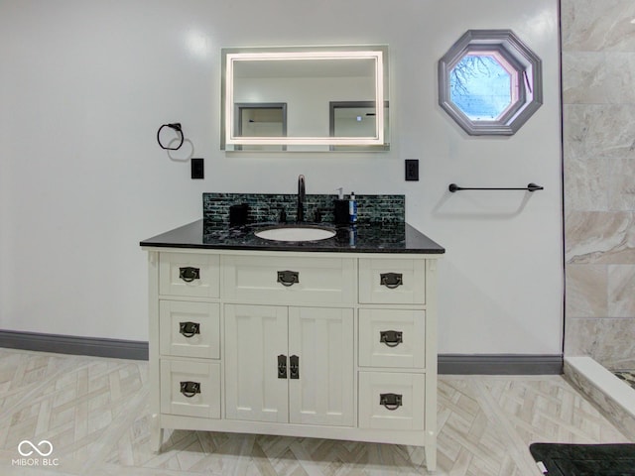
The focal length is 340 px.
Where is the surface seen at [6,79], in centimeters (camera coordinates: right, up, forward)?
(-184, 93, 200)

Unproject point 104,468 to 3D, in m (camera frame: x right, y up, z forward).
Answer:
(-0.78, -0.85, 1.25)

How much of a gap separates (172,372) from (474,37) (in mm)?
2125

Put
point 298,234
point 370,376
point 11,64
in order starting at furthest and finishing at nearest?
point 11,64 → point 298,234 → point 370,376

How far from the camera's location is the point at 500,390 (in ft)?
5.65

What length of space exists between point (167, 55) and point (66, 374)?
185cm

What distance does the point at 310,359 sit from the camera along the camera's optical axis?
1226 millimetres

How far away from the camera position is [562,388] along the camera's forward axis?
5.68 ft

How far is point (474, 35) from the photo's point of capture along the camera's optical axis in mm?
1760

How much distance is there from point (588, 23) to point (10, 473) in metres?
3.21

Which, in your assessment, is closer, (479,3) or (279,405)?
(279,405)

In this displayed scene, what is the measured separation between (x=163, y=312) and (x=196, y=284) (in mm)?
172

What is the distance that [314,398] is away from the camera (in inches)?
48.7

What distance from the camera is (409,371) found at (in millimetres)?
1192

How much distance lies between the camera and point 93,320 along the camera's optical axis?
6.68 ft

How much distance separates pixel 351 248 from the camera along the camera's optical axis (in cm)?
115

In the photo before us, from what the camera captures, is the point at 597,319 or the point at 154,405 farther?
the point at 597,319

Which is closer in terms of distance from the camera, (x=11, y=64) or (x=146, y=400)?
(x=146, y=400)

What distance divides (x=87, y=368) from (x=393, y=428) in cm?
172

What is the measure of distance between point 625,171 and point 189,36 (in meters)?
2.43

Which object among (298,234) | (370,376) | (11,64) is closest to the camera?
(370,376)

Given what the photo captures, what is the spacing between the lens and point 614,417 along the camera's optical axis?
147 centimetres

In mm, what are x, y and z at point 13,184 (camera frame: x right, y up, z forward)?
(-1824, 318, 2033)
